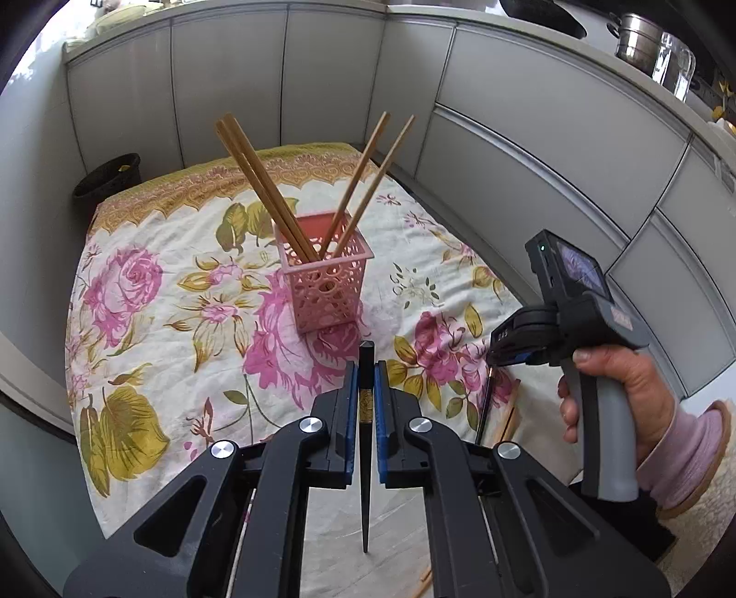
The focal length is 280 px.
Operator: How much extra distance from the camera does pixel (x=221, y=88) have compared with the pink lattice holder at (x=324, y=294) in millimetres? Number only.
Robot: 411
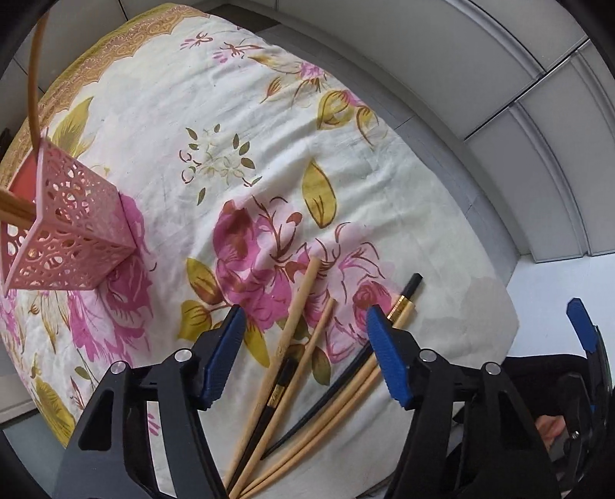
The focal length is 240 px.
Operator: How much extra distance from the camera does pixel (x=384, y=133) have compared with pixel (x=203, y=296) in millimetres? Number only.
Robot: 28
